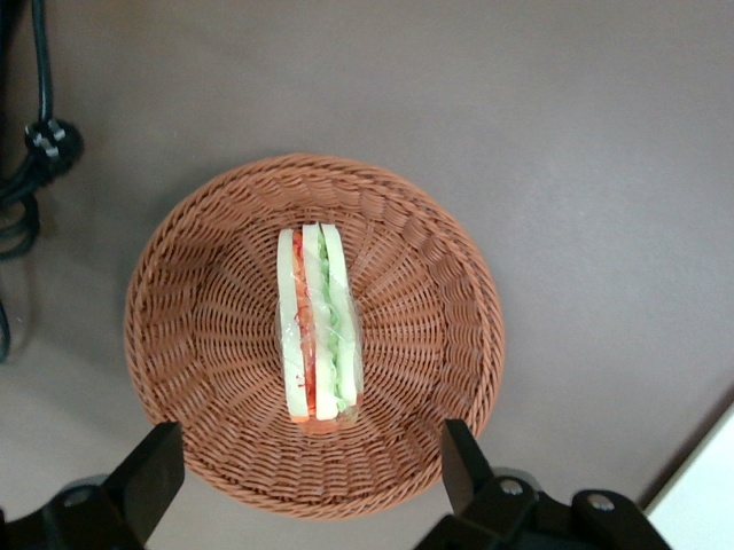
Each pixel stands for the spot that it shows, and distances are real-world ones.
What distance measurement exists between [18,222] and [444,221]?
0.357 m

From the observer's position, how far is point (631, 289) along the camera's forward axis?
14.82 inches

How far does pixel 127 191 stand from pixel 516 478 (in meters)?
0.382

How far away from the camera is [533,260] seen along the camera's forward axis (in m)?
0.375

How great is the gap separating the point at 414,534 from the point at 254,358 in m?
0.232

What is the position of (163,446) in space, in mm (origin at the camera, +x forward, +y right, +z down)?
(131, -61, 49)

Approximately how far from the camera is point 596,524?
0.090m

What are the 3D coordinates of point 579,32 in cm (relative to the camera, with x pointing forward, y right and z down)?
(34.2, 16.2, -19.2)

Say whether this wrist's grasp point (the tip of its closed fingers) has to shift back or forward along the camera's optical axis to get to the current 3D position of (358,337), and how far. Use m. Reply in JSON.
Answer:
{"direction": "forward", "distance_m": 0.148}

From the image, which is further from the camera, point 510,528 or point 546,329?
point 546,329

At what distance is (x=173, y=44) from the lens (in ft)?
1.159

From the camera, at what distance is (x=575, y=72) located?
347mm

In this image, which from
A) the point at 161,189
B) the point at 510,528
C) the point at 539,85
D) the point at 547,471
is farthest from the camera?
the point at 547,471

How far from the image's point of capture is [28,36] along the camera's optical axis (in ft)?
1.162

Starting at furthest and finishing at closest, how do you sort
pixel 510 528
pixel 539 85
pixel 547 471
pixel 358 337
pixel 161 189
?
pixel 547 471
pixel 161 189
pixel 539 85
pixel 358 337
pixel 510 528

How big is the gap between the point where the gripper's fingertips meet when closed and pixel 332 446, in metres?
0.255

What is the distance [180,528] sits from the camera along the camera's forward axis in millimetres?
435

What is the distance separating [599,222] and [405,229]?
0.163 meters

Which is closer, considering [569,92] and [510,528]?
[510,528]

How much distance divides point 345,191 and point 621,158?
225mm

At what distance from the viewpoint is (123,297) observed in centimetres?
39.4

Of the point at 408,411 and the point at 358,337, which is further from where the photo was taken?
the point at 408,411

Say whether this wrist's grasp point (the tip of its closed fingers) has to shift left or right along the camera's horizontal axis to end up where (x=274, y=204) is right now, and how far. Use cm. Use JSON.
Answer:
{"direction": "left", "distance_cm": 6.4}

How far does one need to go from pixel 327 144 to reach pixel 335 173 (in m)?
0.065

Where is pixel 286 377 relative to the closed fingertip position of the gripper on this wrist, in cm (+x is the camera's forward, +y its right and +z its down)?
(12.0, -4.1, 0.9)

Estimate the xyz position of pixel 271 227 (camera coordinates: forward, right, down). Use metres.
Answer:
(0.365, -0.081, -0.044)

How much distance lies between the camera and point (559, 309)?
15.03 inches
